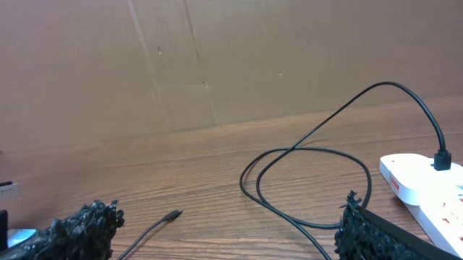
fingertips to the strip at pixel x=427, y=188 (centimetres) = 27
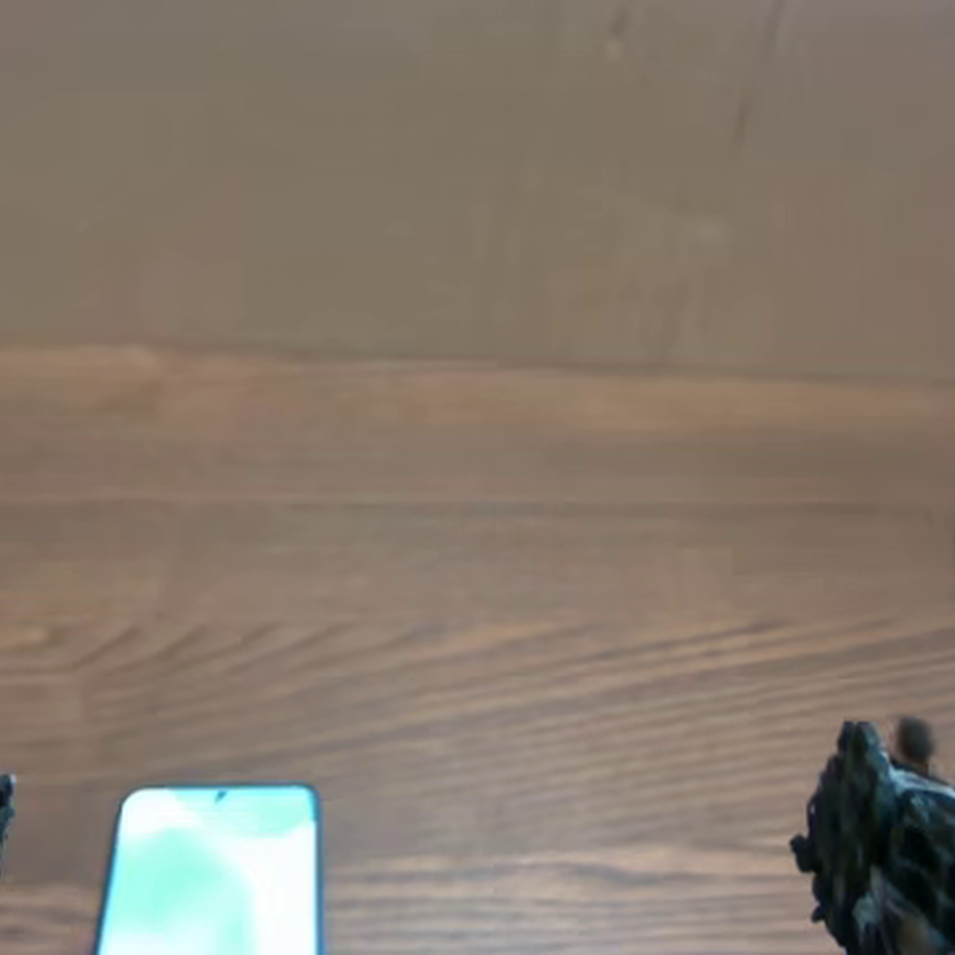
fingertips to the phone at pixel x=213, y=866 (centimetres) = 25
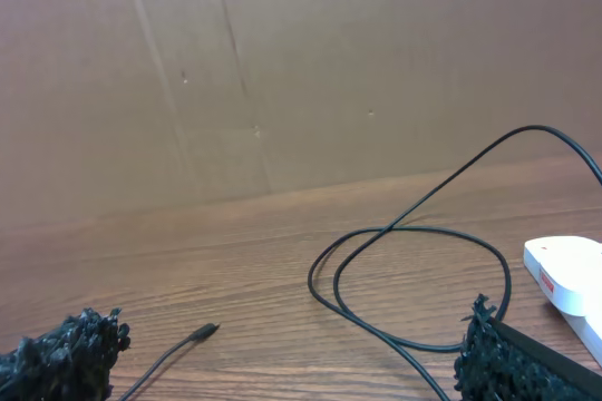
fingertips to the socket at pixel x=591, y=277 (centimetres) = 27
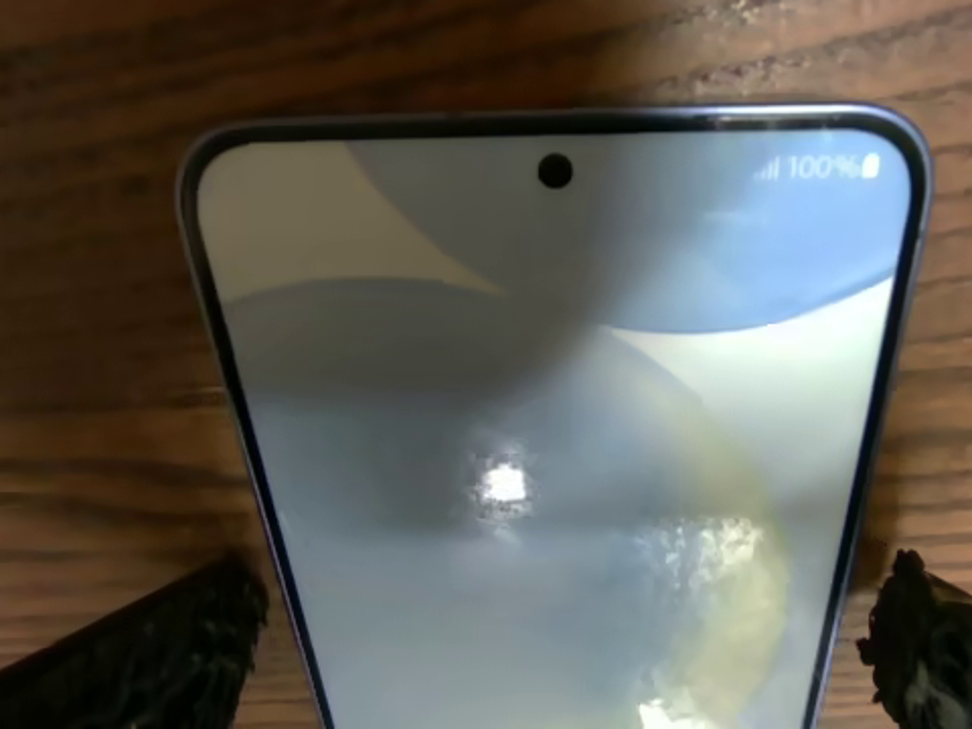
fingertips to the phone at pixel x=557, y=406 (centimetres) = 3
